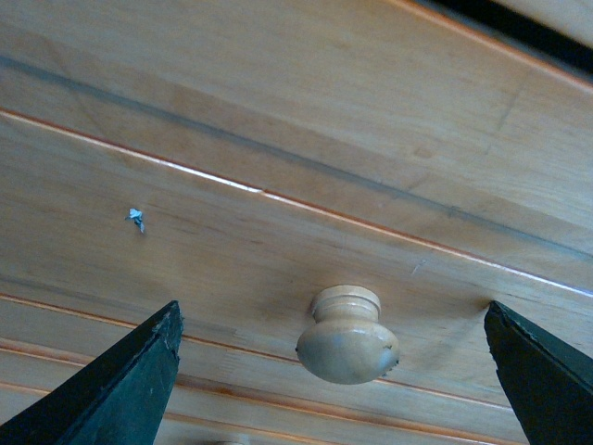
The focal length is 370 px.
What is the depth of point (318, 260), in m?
0.09
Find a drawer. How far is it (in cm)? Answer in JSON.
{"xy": [279, 158], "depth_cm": 7.1}
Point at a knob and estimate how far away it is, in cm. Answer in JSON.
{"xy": [347, 338], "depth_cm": 8.6}
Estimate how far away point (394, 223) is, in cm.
8.1
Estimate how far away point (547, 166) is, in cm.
6.8
